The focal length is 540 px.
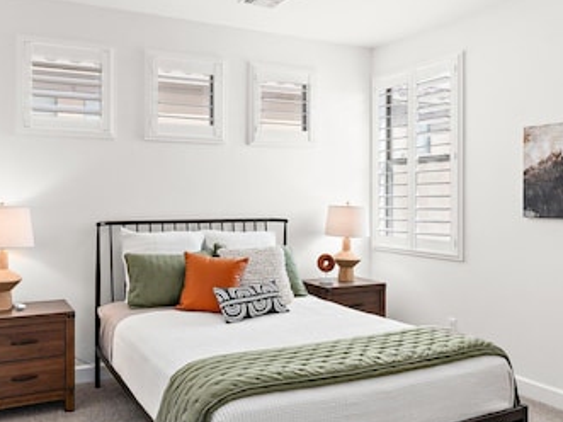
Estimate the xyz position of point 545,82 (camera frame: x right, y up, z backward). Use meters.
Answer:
(1.76, 0.88, -3.93)

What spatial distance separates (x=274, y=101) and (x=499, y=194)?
1959 mm

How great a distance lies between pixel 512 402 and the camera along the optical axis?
284 centimetres

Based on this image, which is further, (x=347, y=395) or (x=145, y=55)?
(x=145, y=55)

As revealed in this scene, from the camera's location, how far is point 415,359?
2554mm

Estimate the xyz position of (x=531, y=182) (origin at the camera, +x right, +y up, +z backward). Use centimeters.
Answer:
(170, 20, -398)

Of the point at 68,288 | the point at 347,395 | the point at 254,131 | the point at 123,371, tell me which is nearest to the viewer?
the point at 347,395

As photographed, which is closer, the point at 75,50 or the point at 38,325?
the point at 38,325

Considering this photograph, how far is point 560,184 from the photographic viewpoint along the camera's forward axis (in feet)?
12.5

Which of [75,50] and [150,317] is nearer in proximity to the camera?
[150,317]

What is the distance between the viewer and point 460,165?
452 centimetres

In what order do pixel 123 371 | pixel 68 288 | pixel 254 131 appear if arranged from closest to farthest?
pixel 123 371
pixel 68 288
pixel 254 131

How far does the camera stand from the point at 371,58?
17.6 feet

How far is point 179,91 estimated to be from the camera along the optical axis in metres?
4.31

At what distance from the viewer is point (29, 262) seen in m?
3.69

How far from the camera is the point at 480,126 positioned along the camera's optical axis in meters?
4.37

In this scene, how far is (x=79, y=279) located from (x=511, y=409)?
2859 millimetres

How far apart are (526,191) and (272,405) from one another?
2.73 metres

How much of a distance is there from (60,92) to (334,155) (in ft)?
8.31

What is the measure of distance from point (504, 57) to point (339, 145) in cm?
157

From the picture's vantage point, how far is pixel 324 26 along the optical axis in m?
4.62

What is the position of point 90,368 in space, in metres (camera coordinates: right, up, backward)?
(-1.43, -1.18, -3.91)

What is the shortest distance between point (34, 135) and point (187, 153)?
1201 millimetres
